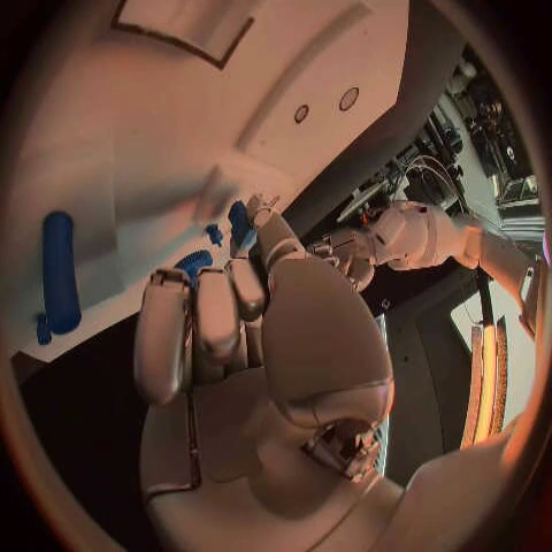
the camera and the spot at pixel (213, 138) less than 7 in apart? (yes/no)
yes
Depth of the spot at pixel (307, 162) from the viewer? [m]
Depth: 0.154 m.
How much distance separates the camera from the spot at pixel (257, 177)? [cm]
Depth: 12.8 cm.
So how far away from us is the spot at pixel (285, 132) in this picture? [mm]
96 mm or so.
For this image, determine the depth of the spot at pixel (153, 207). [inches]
3.2 in.
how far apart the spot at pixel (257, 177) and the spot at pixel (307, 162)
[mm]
67 mm or so.
